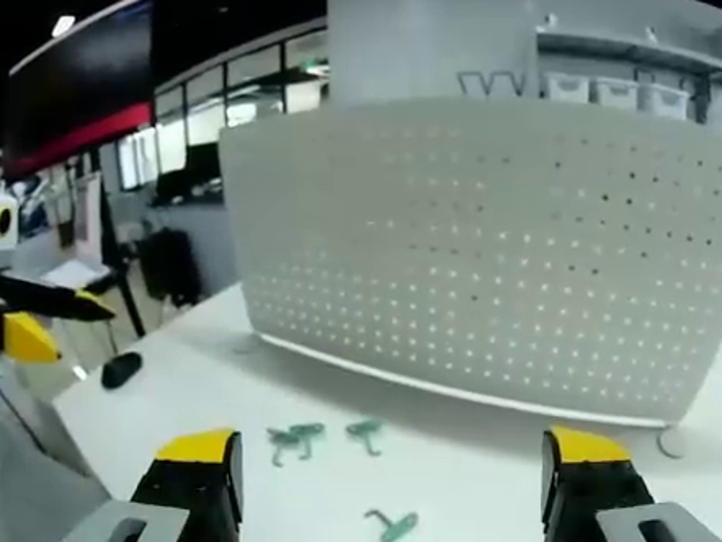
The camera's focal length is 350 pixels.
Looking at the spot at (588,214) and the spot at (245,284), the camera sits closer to the spot at (588,214).
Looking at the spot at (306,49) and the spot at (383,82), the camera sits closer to the spot at (383,82).
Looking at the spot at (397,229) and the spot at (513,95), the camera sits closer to the spot at (397,229).
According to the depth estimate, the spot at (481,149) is 31.2 centimetres from the camera.
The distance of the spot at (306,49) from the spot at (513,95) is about 237.4 centimetres.
